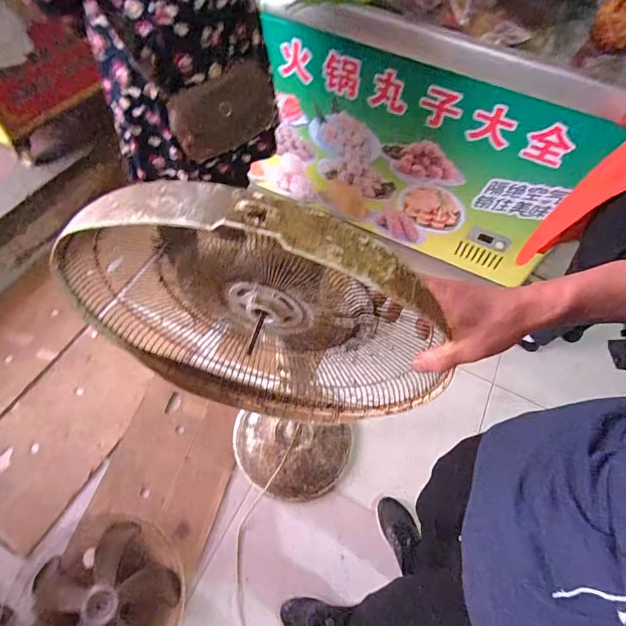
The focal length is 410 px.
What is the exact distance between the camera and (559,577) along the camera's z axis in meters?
0.374

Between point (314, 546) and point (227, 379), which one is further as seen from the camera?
point (314, 546)

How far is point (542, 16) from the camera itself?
4.183 feet

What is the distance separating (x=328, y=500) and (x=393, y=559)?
23.7cm

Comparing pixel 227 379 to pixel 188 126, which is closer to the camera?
pixel 227 379

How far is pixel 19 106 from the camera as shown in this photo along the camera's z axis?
1.364 meters

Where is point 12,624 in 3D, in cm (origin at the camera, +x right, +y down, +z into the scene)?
(-71.1, 73.6, 96.1)

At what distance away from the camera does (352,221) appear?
5.439ft

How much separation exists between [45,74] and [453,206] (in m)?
1.434

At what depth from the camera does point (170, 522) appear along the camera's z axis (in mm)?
1151

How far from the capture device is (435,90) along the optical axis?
3.760 feet

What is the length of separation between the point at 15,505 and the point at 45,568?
19.7 centimetres

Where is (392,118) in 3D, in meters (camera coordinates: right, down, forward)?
(0.249, -0.606, 1.269)

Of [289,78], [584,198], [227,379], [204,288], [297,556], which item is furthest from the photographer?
[289,78]

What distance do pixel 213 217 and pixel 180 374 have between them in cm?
40.7

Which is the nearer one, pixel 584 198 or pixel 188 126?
pixel 188 126

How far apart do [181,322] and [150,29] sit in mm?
573

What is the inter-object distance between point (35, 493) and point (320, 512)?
2.658 ft

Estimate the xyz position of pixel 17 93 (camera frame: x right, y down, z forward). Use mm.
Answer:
(-974, -725, 1342)

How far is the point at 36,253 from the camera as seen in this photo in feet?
4.951

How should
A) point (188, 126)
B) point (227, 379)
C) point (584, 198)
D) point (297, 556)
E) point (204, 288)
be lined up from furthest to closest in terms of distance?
point (297, 556) → point (584, 198) → point (188, 126) → point (227, 379) → point (204, 288)

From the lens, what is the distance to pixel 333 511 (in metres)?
1.222

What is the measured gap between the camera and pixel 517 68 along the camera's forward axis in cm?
101.9
